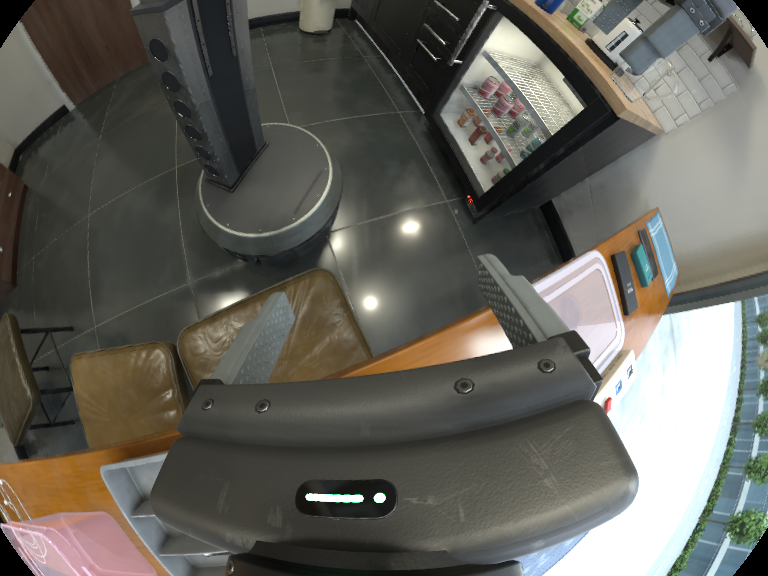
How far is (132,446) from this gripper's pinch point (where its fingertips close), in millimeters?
372

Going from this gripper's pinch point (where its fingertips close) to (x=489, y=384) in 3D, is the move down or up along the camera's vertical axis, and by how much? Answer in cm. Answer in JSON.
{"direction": "down", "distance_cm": 2.1}

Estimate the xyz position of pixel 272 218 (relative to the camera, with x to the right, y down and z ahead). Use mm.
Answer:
(-347, -216, 783)

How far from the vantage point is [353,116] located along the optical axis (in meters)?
1.225

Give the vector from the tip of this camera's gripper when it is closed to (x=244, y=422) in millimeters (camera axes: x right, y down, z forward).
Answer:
(-33, 34, -96)

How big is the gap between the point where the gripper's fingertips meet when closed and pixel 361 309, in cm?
91.5

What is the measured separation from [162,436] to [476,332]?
16.33 inches

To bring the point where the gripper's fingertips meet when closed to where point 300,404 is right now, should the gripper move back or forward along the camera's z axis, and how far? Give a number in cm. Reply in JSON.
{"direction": "back", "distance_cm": 9.2}

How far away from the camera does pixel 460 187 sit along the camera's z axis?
123.8cm

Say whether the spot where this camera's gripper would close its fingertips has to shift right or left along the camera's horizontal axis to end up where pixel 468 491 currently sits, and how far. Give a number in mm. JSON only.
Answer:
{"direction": "right", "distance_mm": 16}

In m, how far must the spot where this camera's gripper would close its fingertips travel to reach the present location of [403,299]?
0.961

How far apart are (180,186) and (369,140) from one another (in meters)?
0.941

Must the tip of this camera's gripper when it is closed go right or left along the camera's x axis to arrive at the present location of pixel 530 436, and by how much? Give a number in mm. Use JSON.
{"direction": "right", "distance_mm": 29}

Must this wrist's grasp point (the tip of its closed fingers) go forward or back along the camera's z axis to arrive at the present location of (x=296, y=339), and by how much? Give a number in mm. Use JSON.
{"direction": "forward", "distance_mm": 400}

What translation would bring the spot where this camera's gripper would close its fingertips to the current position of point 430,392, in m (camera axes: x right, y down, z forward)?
(0.012, 0.023, -0.095)

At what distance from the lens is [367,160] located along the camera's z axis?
1190mm

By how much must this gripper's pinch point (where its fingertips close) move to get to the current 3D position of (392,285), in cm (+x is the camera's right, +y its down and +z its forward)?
(3.7, -1.1, 95.5)

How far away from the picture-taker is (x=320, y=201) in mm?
831

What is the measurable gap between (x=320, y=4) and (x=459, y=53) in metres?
1.186

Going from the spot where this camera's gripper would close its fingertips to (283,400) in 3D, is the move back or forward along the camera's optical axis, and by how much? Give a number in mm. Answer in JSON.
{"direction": "back", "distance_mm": 90}
